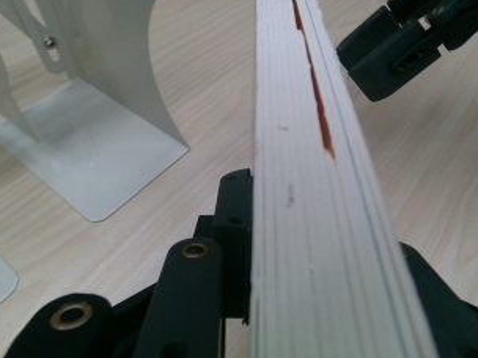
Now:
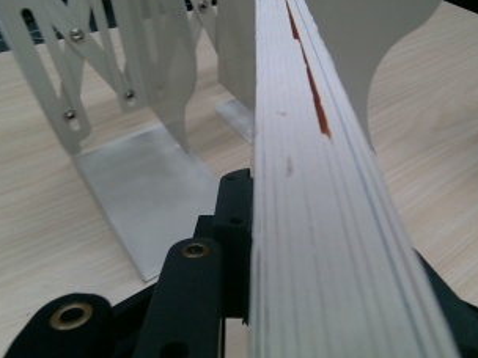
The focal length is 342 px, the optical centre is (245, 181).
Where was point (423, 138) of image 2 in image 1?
[249, 115]
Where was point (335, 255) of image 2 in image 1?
moved
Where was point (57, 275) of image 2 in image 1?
out of view
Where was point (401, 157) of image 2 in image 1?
[222, 145]
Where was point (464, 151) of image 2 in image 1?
hidden
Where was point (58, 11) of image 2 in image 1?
out of view
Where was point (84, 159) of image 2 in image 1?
out of view
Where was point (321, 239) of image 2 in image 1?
moved
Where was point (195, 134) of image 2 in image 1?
out of view
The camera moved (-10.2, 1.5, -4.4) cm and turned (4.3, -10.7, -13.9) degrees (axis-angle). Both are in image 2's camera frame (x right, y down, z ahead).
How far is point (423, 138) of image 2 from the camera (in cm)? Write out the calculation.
Same point in image 1: (249, 115)
Lens distortion: small
Without the rotation = (249, 115) rotated by (-4.3, 10.7, 13.9) degrees = (326, 151)
Parallax in x = 326 - 423 = -97 px
Pixels from centre = 326 - 245 = 81 px
Depth = (focal length · move right - pixels from centre · move ahead) / parallax = (342 · (-10.2) - 81 · (-4.4)) / (-97) = (-3488.4 - (-356.4)) / (-97) = -3132 / (-97) = 32.3 cm
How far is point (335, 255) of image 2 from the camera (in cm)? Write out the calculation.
Same point in image 1: it moved, so can't triangulate
Depth by eye ≈ 6.4 cm
